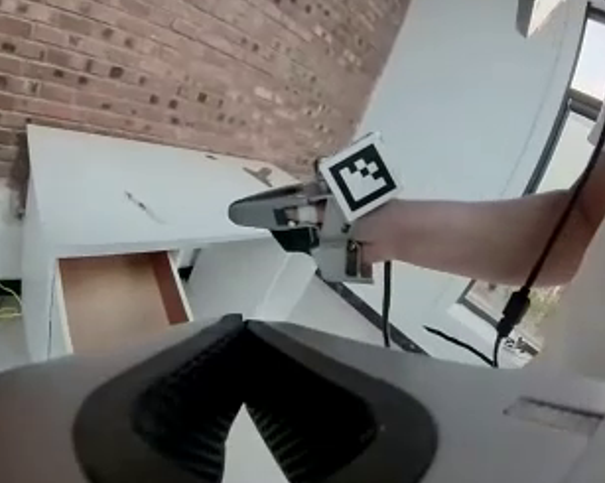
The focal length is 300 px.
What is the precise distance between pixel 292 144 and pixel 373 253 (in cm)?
148.8

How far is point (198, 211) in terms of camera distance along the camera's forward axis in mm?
759

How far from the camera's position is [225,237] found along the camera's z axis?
74.6cm

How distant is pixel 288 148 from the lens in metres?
1.704

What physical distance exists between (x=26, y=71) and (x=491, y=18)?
2519mm

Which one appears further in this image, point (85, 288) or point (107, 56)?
point (107, 56)

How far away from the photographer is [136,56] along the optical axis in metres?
0.795

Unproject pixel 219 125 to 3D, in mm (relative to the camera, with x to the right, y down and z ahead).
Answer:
(-371, -529, 1246)

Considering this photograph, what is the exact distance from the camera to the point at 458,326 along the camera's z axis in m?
1.928

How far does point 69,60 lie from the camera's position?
2.106ft

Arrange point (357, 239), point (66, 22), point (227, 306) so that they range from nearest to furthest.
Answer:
1. point (357, 239)
2. point (66, 22)
3. point (227, 306)

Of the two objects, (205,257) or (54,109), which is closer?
(54,109)

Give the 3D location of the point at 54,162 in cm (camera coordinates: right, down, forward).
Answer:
(-62.4, -17.7, 57.0)

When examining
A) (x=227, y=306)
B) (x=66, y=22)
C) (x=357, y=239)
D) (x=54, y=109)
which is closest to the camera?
(x=357, y=239)

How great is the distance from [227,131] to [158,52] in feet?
1.665

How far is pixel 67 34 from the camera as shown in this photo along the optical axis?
0.589m

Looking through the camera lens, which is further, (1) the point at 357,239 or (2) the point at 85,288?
(2) the point at 85,288

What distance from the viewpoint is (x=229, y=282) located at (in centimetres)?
139.9

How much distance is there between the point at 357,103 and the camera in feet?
6.385

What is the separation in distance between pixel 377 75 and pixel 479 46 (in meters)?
0.728

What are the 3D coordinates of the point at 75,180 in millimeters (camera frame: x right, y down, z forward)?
(-531, -126, 564)

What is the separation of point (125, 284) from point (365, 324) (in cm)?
179.2

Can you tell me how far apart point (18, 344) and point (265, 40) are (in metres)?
1.627
